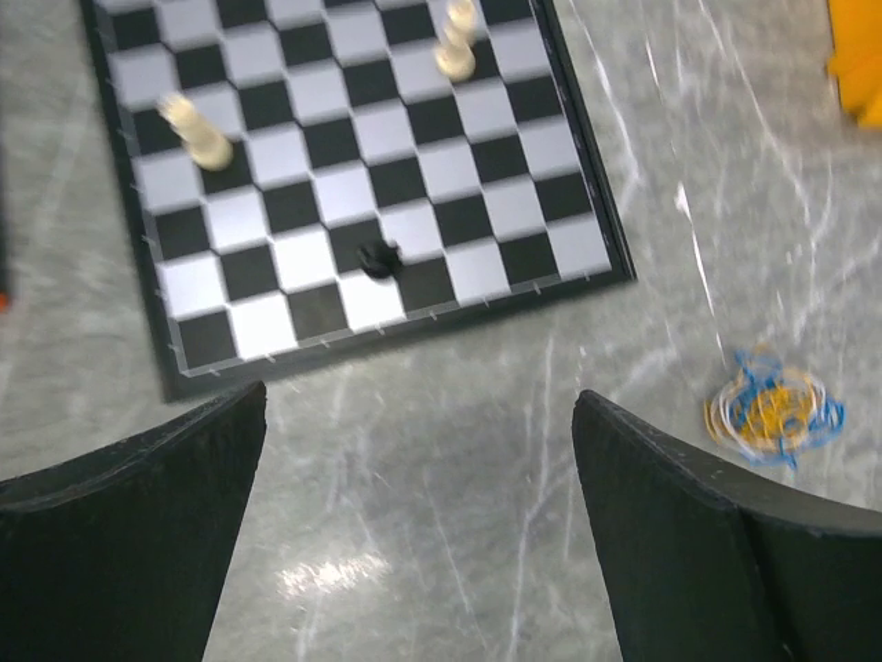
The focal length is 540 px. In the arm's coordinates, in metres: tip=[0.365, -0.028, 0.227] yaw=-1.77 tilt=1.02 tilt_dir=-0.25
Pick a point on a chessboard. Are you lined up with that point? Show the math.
Chessboard: pixel (363, 148)
Going straight down, the gripper lands at: (406, 406)
Error right in the picture ≈ -0.031 m
Error up in the picture ≈ 0.170 m
Picture right, in the arm's axes = (cos(yaw), sin(yaw)) = (cos(-1.77), sin(-1.77)) = (-0.198, -0.980)
Picture up, in the arm's axes = (-sin(yaw), cos(yaw)) = (0.980, -0.198)
Move = error right · picture right + error up · picture up = -0.031 · (-0.198, -0.980) + 0.170 · (0.980, -0.198) = (0.173, -0.003) m
New position = tip + move = (0.365, -0.028) + (0.173, -0.003) = (0.538, -0.031) m
Length of the move = √(0.173² + (-0.003)²) = 0.173 m
Lined up (within 0.02 m)? 0.173 ≥ 0.02, so no
